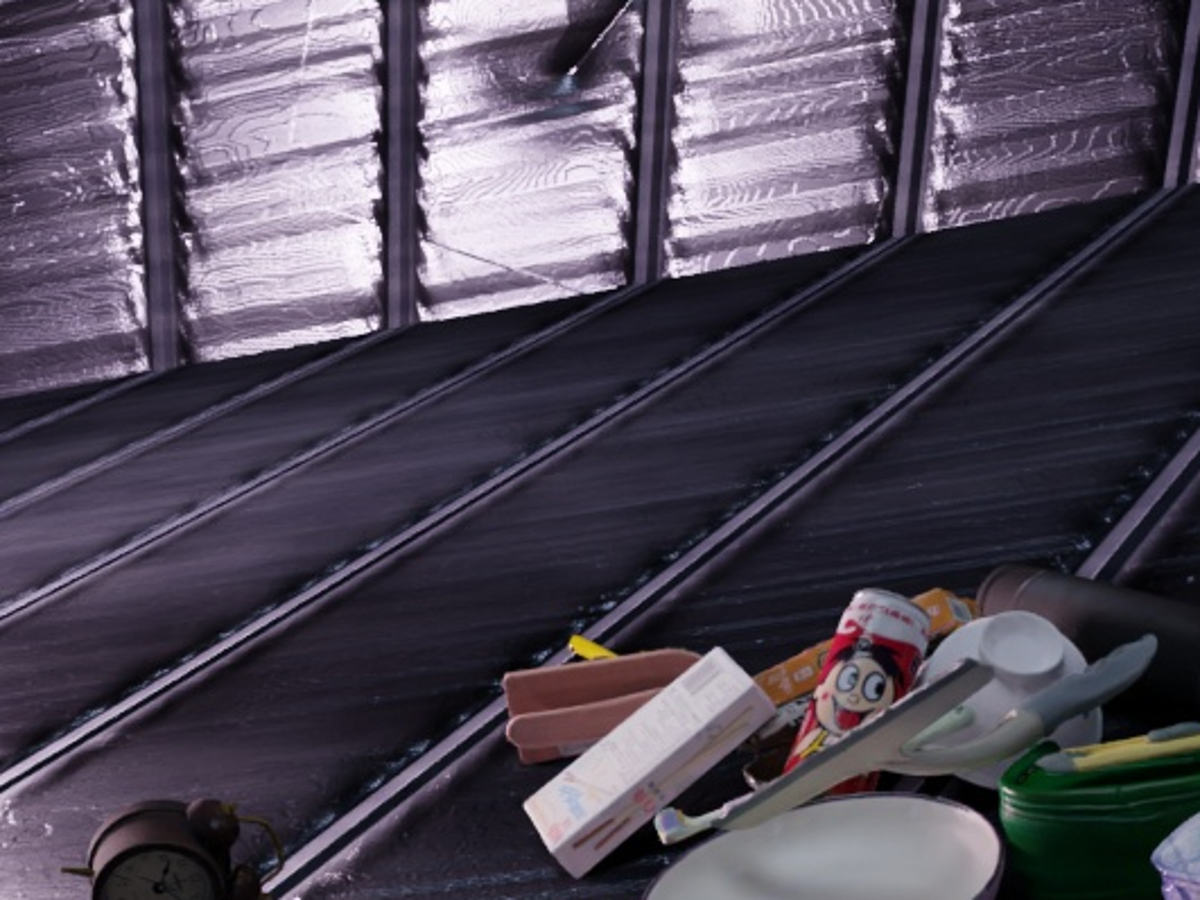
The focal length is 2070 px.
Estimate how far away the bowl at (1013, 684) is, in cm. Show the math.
Opposite edges: (921, 735), (1101, 735)
Real span ≈ 10.5 cm
Apparent span = 1101 - 921 = 180 px
Depth = focal length × real span / apparent span = 2070 × 10.5 / 180 = 120.8 cm
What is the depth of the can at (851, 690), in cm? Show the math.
Opposite edges: (902, 595), (827, 792)
Real span ≈ 12.2 cm
Apparent span = √((902 - 827)² + (792 - 595)²) = 211 px
Depth = focal length × real span / apparent span = 2070 × 12.2 / 211 = 119.7 cm
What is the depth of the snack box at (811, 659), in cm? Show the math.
Opposite edges: (769, 696), (968, 599)
Real span ≈ 13.9 cm
Apparent span = √((968 - 769)² + (696 - 599)²) = 221 px
Depth = focal length × real span / apparent span = 2070 × 13.9 / 221 = 130.2 cm
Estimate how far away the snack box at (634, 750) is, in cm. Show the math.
Opposite edges: (545, 848), (752, 676)
Real span ≈ 16.2 cm
Apparent span = √((752 - 545)² + (848 - 676)²) = 269 px
Depth = focal length × real span / apparent span = 2070 × 16.2 / 269 = 124.7 cm
